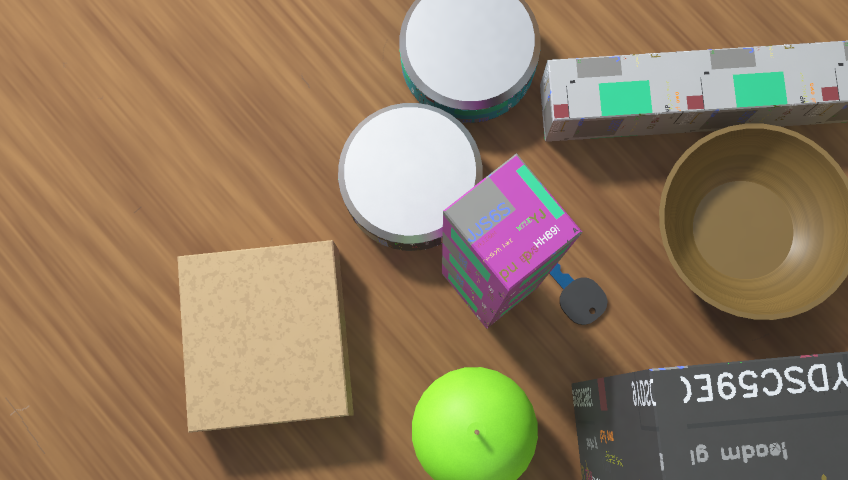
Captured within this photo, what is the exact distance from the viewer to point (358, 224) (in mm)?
572

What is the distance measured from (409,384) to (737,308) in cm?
19.5

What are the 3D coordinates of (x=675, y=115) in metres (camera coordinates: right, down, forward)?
(0.146, -0.072, 0.560)

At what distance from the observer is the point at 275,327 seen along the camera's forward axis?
54.7cm

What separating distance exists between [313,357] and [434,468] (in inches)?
3.63

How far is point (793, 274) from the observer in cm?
57.3

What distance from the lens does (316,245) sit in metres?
0.555

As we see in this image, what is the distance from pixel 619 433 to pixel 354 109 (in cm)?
27.5

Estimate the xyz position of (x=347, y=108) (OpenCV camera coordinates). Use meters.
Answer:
(-0.048, -0.083, 0.605)

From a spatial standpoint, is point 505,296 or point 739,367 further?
point 505,296

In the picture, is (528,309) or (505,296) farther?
(528,309)

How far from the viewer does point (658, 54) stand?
0.560m

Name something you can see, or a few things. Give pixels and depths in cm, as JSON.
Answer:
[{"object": "can", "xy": [407, 173], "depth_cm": 56.1}, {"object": "bowl", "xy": [757, 221], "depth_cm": 58.5}]

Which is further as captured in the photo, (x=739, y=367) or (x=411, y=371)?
(x=411, y=371)

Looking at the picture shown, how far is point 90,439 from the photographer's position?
573mm

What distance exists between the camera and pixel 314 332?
21.51 inches

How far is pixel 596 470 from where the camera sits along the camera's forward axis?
1.662 ft

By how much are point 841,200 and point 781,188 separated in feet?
0.118
